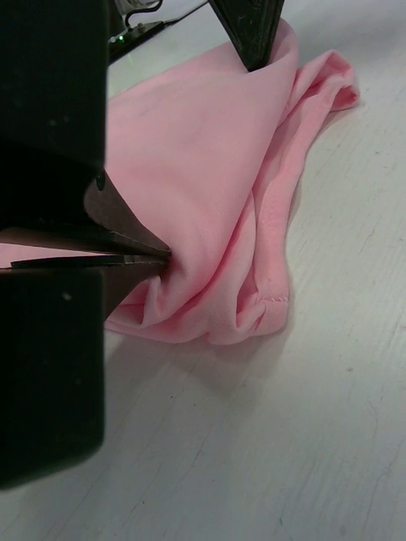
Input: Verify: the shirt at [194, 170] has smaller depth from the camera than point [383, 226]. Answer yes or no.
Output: no
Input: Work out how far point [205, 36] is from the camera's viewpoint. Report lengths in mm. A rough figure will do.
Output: around 447 millimeters
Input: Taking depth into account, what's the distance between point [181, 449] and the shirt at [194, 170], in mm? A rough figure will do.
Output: around 138 millimeters
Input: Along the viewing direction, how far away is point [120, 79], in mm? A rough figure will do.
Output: around 421 millimeters
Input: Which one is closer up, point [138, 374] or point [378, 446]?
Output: point [378, 446]
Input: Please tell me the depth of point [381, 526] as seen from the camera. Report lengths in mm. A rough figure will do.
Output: around 83 millimeters
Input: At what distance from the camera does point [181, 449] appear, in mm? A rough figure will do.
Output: around 108 millimeters
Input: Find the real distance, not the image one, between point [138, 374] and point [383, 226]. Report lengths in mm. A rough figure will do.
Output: around 122 millimeters
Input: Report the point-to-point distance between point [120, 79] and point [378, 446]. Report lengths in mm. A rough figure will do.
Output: around 466 millimeters
